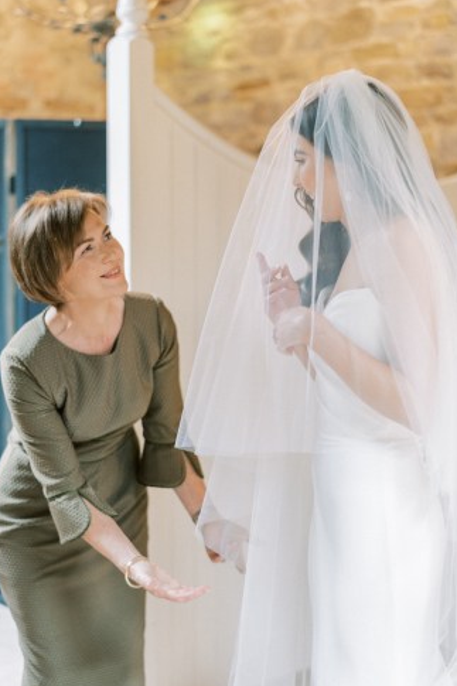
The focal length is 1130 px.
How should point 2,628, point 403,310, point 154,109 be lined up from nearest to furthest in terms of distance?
1. point 403,310
2. point 154,109
3. point 2,628

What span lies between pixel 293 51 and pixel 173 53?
94 centimetres

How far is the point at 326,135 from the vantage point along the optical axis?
2.07m

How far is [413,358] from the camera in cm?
201

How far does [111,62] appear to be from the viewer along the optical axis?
119 inches

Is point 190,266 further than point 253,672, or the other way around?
point 190,266

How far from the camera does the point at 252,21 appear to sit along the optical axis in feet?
18.8

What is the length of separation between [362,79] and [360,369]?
1.76 feet

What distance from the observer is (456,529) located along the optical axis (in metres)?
2.11

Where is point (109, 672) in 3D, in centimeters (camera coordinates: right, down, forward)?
(-26, 72, 249)

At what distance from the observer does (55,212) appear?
91.1 inches

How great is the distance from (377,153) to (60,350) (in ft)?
2.54

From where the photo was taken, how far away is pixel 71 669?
246 centimetres

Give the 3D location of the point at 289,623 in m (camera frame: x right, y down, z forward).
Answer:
(0.12, 0.54, 2.20)

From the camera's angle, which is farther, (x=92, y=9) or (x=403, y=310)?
(x=92, y=9)

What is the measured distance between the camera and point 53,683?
2445 millimetres

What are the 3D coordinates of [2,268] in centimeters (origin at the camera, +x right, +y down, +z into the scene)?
(-82, -27, 413)

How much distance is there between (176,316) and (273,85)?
9.17 feet

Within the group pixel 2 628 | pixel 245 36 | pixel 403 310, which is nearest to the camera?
pixel 403 310

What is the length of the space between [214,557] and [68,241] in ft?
2.50

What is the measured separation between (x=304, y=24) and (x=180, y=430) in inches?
142

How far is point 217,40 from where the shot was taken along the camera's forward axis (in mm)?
5954

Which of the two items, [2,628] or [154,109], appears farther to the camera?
[2,628]
